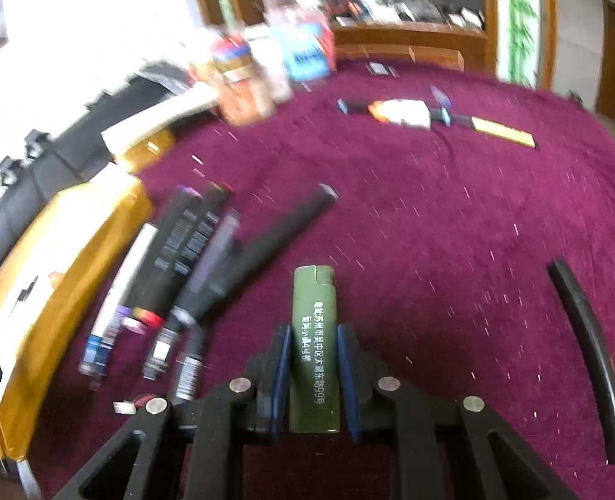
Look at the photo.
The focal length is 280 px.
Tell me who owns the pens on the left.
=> I can't tell who owns the pens from this photo.
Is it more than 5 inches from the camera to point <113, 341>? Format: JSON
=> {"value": true}
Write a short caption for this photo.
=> A gripper closes around a small green object above a maroon cloth scattered with pens.
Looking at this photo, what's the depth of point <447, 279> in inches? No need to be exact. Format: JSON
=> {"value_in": 6}
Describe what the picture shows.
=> A dark gripper with blue-edged fingers holds a small green object with white printed writing over a maroon cloth, with pens and a yellow-sided container on the left and blurry jars in the background.
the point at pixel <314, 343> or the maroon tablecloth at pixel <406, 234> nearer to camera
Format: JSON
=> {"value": "point at pixel <314, 343>"}
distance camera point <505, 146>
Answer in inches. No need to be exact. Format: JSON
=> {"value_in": 10}
